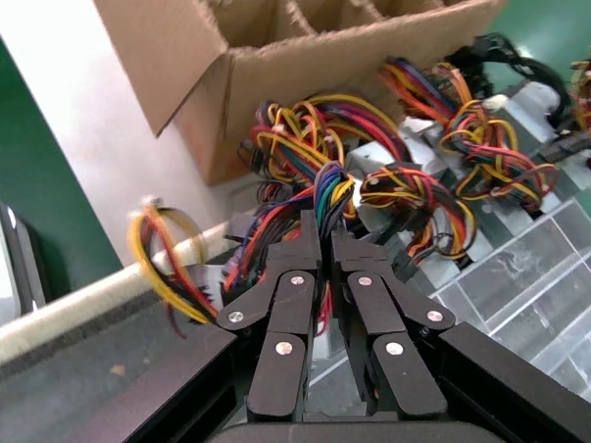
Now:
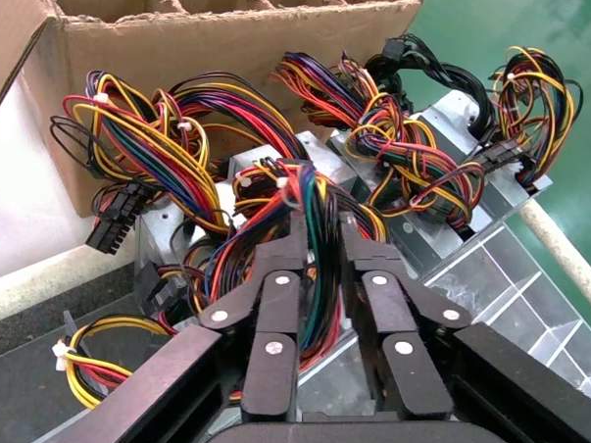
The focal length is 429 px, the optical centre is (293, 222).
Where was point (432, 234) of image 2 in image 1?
[507, 214]
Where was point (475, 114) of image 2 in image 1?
[554, 103]
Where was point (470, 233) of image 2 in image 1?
[540, 214]
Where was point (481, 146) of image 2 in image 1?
[557, 134]
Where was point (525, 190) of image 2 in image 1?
out of view
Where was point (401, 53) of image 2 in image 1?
[487, 48]
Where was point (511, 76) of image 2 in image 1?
[589, 74]
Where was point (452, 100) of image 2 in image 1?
[532, 89]
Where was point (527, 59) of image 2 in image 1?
out of view
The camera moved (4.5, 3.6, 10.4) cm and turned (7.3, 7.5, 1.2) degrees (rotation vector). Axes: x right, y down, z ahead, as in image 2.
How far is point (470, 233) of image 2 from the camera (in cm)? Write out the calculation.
Same point in image 1: (540, 214)
Lens distortion: small
Without the rotation = (540, 214) rotated by (-7.3, -7.5, -1.2) degrees = (471, 263)
Shift in y = 263 − 233 = 30 px
Pixels from centre = 263 − 222 = 41 px
Depth = (focal length × move down − pixels from centre × move ahead) ÷ shift = (429 × 3.6 − 41 × 10.4) ÷ 30 = (1544.4 − 426.4) ÷ 30 = 1118 ÷ 30 = 37.3 cm
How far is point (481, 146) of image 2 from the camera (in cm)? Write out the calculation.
Same point in image 1: (557, 134)
Lens distortion: small
Without the rotation = (557, 134) rotated by (-7.3, -7.5, -1.2) degrees = (480, 189)
Shift in y = 189 − 146 = 43 px
Pixels from centre = 189 − 222 = -33 px
Depth = (focal length × move down − pixels from centre × move ahead) ÷ shift = (429 × 3.6 − (-33) × 10.4) ÷ 43 = (1544.4 − (-343.2)) ÷ 43 = 1887.6 ÷ 43 = 43.9 cm
